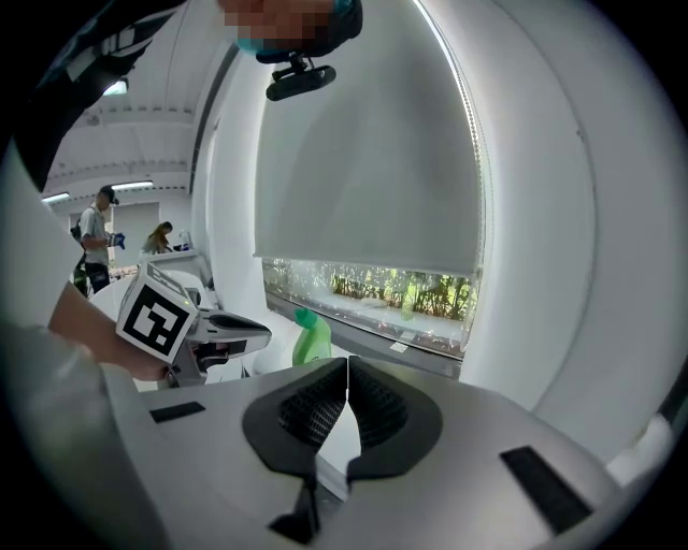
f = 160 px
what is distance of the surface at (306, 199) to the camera About 39.8 cm
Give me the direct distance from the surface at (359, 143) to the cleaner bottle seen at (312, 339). About 39.5 cm
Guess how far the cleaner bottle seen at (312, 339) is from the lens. About 28.3 cm
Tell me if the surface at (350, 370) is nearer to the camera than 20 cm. Yes
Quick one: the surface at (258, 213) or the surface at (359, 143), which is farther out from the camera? The surface at (258, 213)
